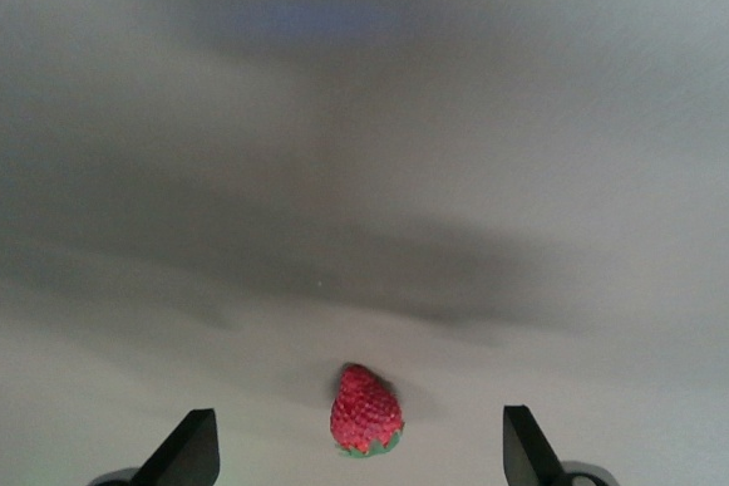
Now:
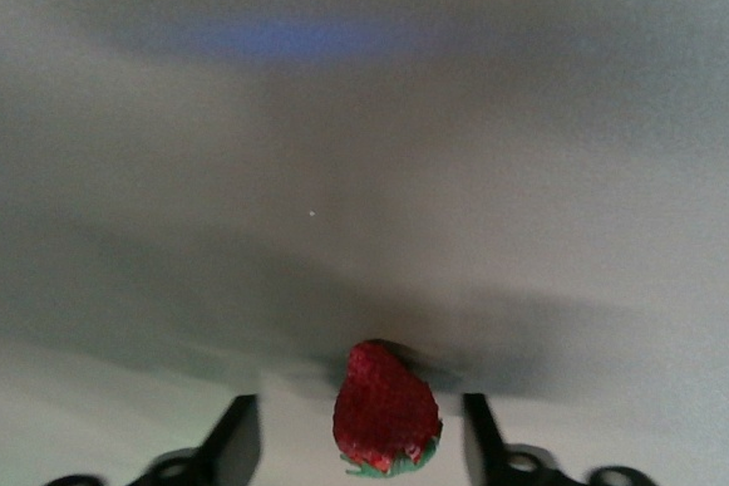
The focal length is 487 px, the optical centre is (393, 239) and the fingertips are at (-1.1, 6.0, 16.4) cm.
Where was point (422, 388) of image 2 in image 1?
[391, 397]
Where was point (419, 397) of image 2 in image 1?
[391, 402]
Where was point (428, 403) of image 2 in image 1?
[395, 408]
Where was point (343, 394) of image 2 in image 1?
[337, 402]
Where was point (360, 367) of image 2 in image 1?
[350, 383]
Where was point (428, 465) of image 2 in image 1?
[395, 449]
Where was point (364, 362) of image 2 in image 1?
[352, 380]
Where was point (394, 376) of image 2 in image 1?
[373, 390]
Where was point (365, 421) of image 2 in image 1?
[352, 421]
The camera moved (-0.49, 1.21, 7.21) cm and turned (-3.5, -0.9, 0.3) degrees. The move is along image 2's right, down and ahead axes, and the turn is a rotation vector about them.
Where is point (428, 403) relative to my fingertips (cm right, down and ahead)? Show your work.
Match in image 1: (395, 408)
Lens distortion: small
Without the rotation = (395, 408) rotated by (3.5, 0.9, -0.3) degrees = (403, 375)
Disparity in y = 375 - 403 = -28 px
Pixels from centre = 375 - 239 = 136 px
Depth = (focal length × move down - pixels from centre × move ahead) / disparity = (487 × 1.21 - 136 × 7.21) / (-28) = (589.27 - 980.56) / (-28) = -391.29 / (-28) = 14.0 cm
Right of the camera = (x - centre x) × depth / focal length = (428 - 393) × 14.0 / 487 = 1.0 cm
Down from the camera = (y - centre y) × depth / focal length = (403 - 239) × 14.0 / 487 = 4.7 cm
From the fingertips = (right, down, depth) - fingertips = (1.0, 4.7, 14.0) - (-1.1, 6.0, 16.4) = (2.1, -1.3, -2.4) cm
Between the fingers? maybe
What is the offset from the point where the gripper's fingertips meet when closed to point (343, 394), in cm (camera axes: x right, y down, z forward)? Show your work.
Match in image 1: (337, 402)
Lens distortion: small
Without the rotation = (337, 402) rotated by (3.5, 0.9, -0.3) degrees = (346, 370)
Disparity in y = 370 - 394 = -24 px
Pixels from centre = 370 - 239 = 131 px
Depth = (focal length × move down - pixels from centre × move ahead) / disparity = (487 × 1.21 - 131 × 7.21) / (-24) = (589.27 - 944.51) / (-24) = -355.24 / (-24) = 14.8 cm
Right of the camera = (x - centre x) × depth / focal length = (343 - 393) × 14.8 / 487 = -1.5 cm
Down from the camera = (y - centre y) × depth / focal length = (394 - 239) × 14.8 / 487 = 4.7 cm
From the fingertips = (right, down, depth) - fingertips = (-1.5, 4.7, 14.8) - (-1.1, 6.0, 16.4) = (-0.4, -1.3, -1.6) cm
Between the fingers? maybe
